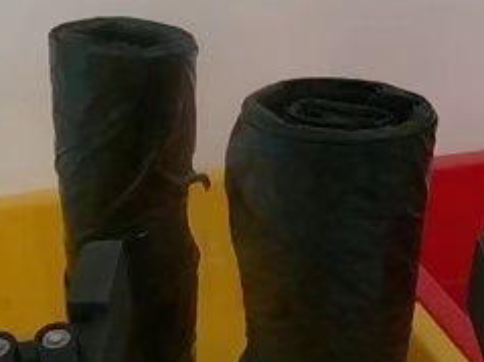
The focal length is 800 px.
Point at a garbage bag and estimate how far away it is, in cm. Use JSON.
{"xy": [122, 71], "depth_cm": 26.0}
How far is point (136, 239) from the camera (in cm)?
28.7
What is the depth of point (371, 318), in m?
0.215
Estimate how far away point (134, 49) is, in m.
0.264
